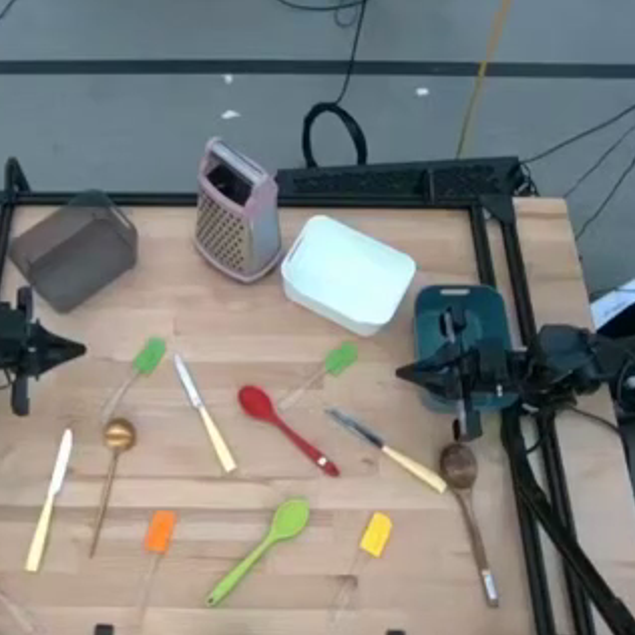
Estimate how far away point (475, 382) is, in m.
0.835
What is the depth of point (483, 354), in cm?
79.3
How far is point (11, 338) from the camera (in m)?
0.824
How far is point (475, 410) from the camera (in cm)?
81.0
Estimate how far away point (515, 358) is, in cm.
84.4
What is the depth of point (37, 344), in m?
0.921
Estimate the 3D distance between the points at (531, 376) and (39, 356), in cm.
65.7
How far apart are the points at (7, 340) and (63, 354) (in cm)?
9.7
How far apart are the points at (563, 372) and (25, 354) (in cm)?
69.5
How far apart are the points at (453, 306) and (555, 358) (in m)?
0.148
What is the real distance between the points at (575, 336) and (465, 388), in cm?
14.8
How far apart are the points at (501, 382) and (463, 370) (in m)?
0.071
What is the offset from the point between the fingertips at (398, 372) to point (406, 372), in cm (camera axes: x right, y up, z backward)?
0.9, 0.1, 0.7
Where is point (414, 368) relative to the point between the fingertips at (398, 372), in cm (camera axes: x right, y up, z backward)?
2.0, 0.6, 0.6
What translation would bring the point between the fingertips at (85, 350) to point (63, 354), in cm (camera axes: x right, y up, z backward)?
-2.6, -0.4, 2.2
